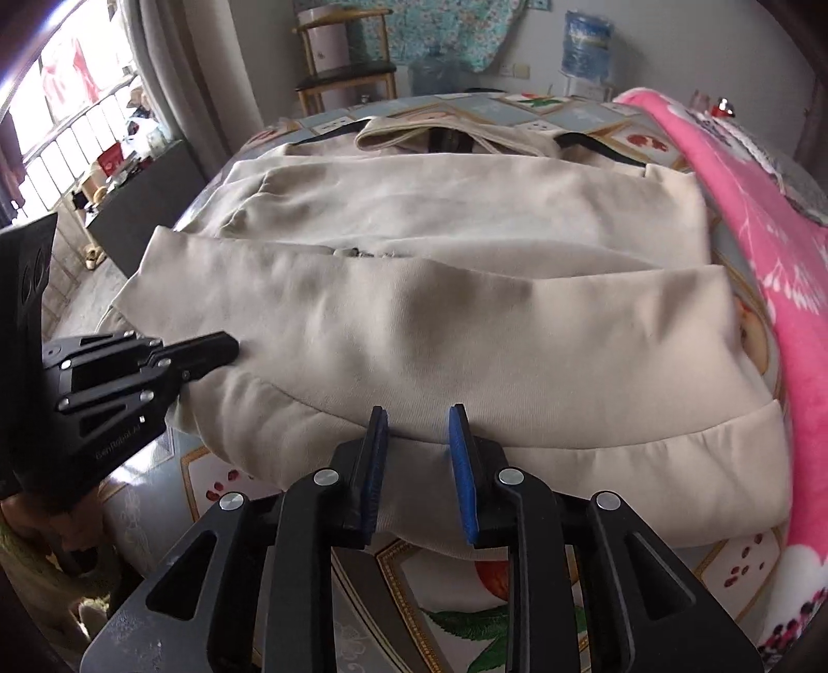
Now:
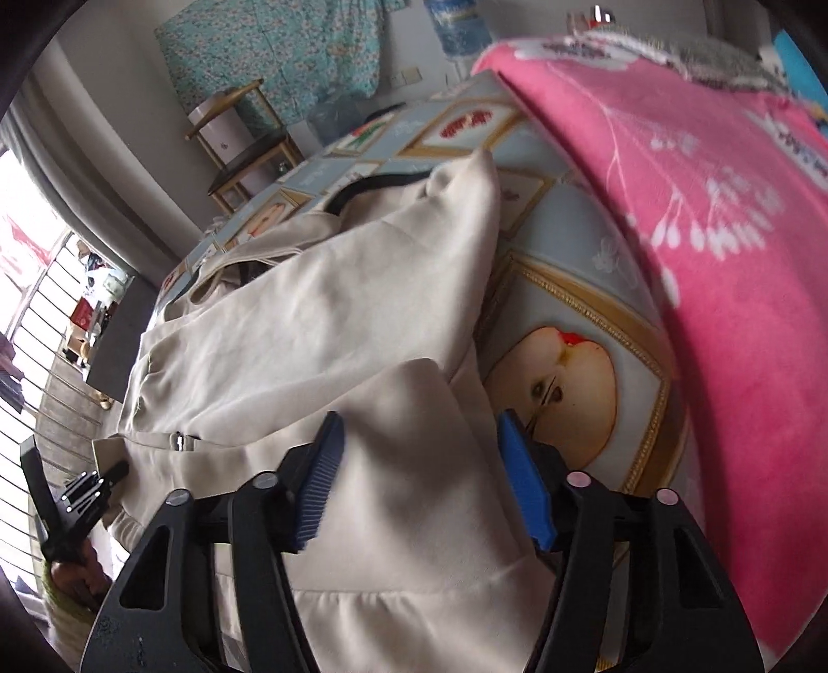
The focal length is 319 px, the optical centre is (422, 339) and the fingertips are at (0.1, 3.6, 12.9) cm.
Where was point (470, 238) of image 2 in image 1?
[700, 223]
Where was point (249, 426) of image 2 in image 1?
[534, 263]
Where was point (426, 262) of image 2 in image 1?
[668, 221]
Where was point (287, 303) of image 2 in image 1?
[532, 188]
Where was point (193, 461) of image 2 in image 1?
[433, 271]
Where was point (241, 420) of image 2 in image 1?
[517, 255]
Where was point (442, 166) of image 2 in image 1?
[653, 165]
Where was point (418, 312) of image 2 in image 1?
[677, 249]
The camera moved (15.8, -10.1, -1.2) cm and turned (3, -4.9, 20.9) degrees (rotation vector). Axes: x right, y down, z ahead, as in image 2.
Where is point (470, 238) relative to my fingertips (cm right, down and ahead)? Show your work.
In image 1: (700, 223)
Lens distortion: too large to triangulate
Estimated depth ≈ 16.5 cm
Right of the camera ≈ 2.6 cm
Down from the camera ≈ -5.5 cm
From the fingertips = (right, down, depth) - fingertips = (2.6, -5.5, 16.5) - (0.1, 3.6, 12.9) = (2.5, -9.1, 3.6) cm
Is that point where the fingertips would close? no
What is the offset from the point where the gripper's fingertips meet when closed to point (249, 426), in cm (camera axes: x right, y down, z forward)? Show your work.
In image 1: (534, 263)
Lens distortion: too large to triangulate
Estimated depth ≈ 15.8 cm
Right of the camera ≈ -9.9 cm
Down from the camera ≈ 5.0 cm
From the fingertips = (right, down, depth) - fingertips = (-9.9, 5.0, 15.8) - (0.1, 3.6, 12.9) = (-10.0, 1.4, 2.9) cm
Is that point where the fingertips would close? no
